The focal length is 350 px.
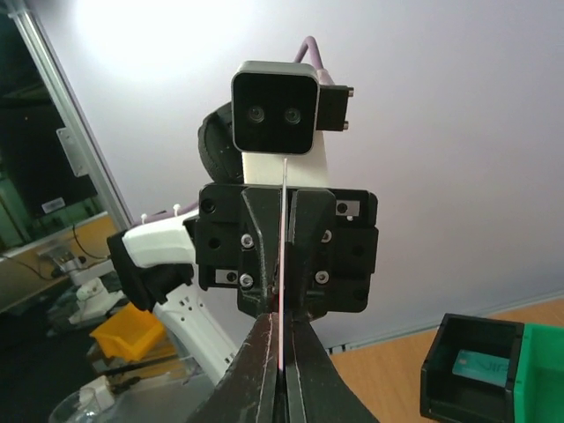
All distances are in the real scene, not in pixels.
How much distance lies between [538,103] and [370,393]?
2.022ft

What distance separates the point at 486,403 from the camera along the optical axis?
20.68 inches

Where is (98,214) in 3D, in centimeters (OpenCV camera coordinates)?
(-45.8, 1.4, 87.0)

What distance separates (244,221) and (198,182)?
22.99 inches

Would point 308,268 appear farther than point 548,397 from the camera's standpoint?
No

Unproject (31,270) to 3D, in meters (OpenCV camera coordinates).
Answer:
(-0.598, 0.147, 0.825)

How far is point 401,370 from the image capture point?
0.640 metres

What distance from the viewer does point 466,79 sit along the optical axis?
24.89 inches

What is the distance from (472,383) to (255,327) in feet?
2.060

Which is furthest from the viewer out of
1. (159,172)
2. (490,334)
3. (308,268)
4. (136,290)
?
(159,172)

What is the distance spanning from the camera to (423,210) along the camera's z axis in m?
0.716

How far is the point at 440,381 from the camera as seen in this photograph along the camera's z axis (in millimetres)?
552

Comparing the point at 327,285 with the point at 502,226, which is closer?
the point at 327,285

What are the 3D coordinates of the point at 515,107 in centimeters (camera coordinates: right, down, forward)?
(44.4, -19.0, 64.4)

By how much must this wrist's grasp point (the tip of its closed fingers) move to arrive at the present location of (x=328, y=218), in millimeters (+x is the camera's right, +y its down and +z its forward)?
(22, -30, 64)

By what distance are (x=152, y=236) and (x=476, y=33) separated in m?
0.638

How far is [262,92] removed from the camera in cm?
16.3

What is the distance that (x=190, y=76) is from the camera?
65.7 centimetres

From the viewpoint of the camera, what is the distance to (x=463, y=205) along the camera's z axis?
70.7 cm

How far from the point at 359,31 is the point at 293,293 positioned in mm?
621

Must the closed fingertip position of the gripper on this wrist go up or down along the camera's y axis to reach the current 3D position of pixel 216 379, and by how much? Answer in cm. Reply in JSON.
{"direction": "down", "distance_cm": 21.7}

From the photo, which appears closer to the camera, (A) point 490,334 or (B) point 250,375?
(B) point 250,375

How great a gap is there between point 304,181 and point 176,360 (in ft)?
2.845

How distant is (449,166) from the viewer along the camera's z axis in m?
0.684

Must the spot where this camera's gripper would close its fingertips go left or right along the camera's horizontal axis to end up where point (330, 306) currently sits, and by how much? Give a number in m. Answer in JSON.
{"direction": "right", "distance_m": 0.028}

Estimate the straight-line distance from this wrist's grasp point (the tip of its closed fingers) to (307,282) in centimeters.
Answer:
3.3

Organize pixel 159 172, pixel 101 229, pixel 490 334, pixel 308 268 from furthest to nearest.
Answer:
pixel 101 229
pixel 159 172
pixel 490 334
pixel 308 268
